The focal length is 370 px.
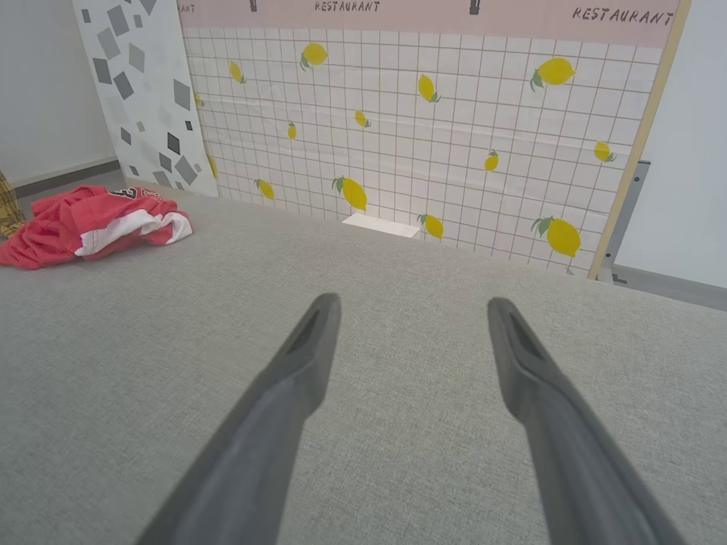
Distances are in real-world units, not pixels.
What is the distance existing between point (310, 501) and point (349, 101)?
3.129 feet

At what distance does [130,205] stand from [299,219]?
21.3 cm

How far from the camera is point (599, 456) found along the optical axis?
0.058 metres

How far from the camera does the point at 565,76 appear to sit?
0.718 m

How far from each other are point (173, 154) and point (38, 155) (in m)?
0.799

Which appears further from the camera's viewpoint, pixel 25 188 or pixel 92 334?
pixel 25 188

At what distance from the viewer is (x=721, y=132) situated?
2.365ft

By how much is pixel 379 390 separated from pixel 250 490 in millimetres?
227

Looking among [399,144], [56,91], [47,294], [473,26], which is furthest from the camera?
[56,91]

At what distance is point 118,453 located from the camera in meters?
0.262

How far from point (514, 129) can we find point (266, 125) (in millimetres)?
722

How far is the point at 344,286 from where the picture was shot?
15.80 inches

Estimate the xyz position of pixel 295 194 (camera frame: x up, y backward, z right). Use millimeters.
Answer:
(251, -1225, -212)

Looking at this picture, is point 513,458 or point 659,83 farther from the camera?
point 659,83

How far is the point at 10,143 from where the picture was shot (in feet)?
5.317

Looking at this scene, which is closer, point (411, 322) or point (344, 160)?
point (411, 322)

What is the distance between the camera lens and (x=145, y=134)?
143.7 centimetres

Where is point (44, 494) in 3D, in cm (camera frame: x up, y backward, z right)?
(-14.0, -24.7, -20.1)

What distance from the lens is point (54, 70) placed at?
1.651 metres

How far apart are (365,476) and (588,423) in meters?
0.202

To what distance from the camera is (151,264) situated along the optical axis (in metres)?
0.455

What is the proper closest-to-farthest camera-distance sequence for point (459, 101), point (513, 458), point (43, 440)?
1. point (513, 458)
2. point (43, 440)
3. point (459, 101)

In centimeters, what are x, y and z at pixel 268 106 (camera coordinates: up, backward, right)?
(48.3, -111.4, -27.2)
